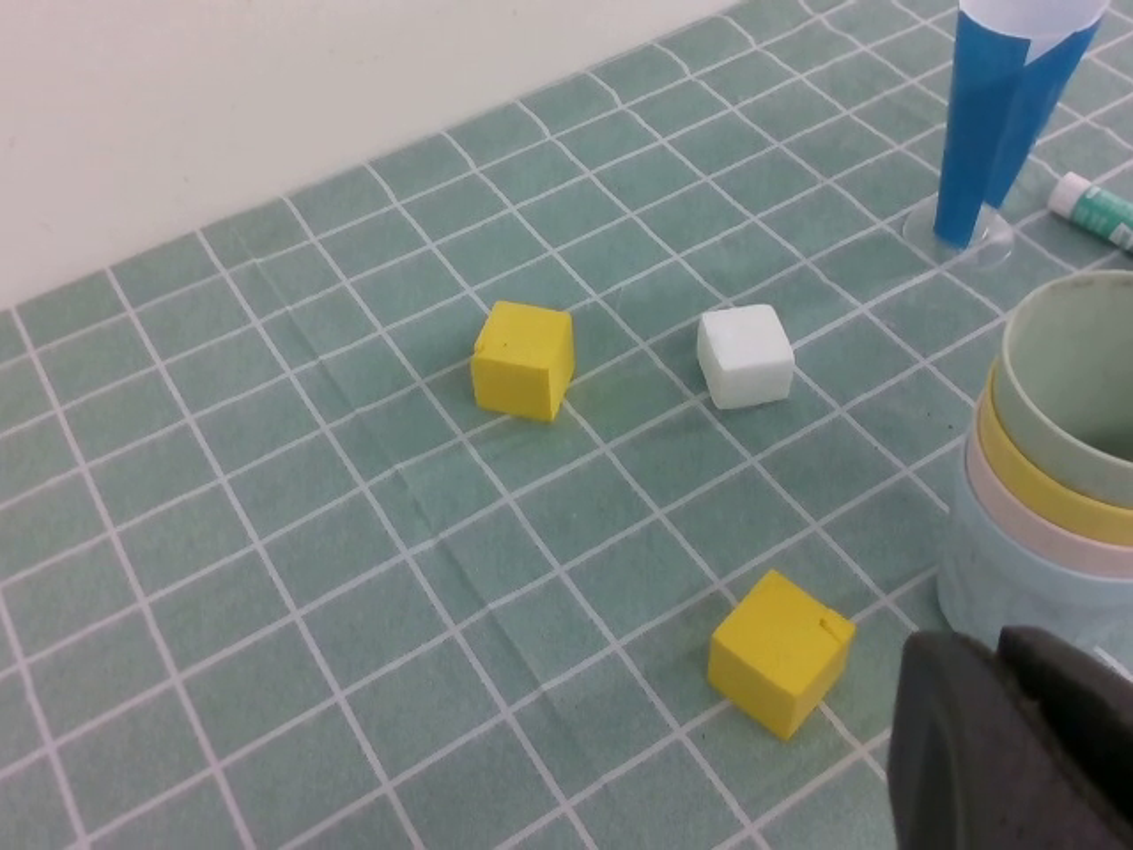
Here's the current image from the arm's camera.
Tell me how wide the yellow cube @ x=781, y=647 is.
Options: 0.8 inches | 1.7 inches
=> 1.7 inches
distance camera the yellow cube @ x=781, y=647
Options: 14.3 inches | 8.2 inches
=> 14.3 inches
Ignore everything else; how wide is the white cube @ x=746, y=355?
Options: 1.6 inches | 1.1 inches
=> 1.6 inches
